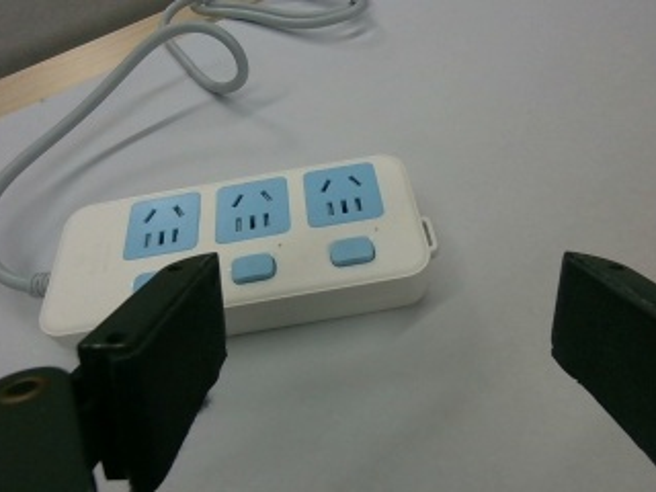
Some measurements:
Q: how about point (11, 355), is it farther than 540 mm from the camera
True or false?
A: false
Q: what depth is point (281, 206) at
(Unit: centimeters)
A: 20.7 cm
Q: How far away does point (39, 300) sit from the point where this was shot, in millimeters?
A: 234 mm
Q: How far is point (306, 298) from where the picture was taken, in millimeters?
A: 184 mm
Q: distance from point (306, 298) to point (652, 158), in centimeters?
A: 20.8 cm
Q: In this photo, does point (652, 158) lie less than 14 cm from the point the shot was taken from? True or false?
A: false
